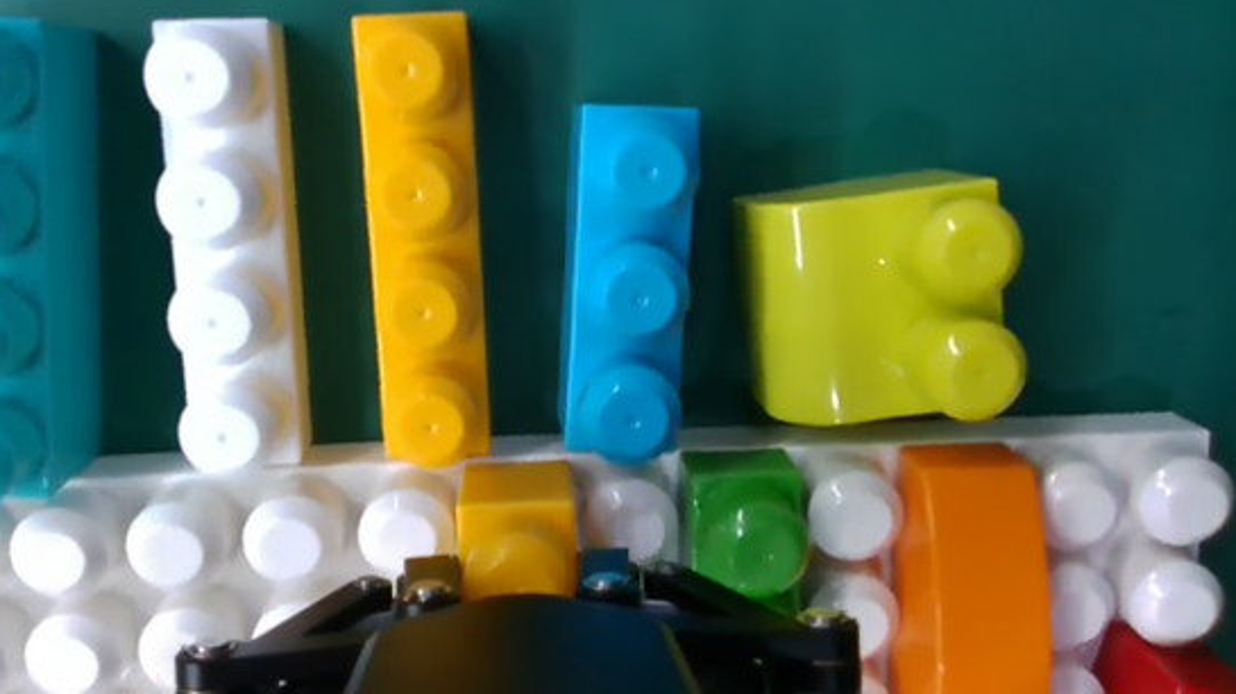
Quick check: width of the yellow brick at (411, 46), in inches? 1.2
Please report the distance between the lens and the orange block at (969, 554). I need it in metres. 0.281
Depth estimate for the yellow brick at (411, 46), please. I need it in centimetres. 26.5
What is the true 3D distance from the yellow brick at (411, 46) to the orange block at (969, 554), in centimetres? 20.3
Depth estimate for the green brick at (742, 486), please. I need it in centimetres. 28.6
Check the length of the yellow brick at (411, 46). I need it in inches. 4.8
